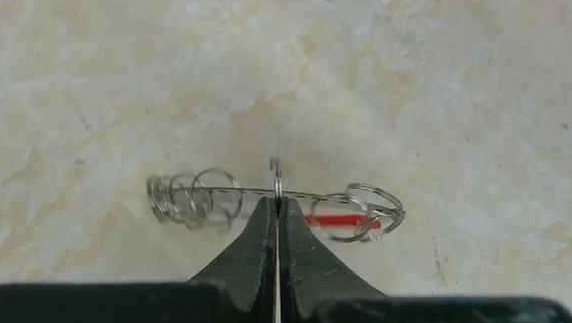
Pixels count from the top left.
Input: Give the depth of the spot at pixel (141, 87) relative to the camera. [inches]
Output: 11.3
Input: which one closer to camera, the spot at pixel (76, 26) or the spot at pixel (453, 52)?
Output: spot at pixel (76, 26)
Input: How much is the distance from the spot at pixel (482, 263) to the spot at pixel (201, 63)? [inches]
Output: 9.6
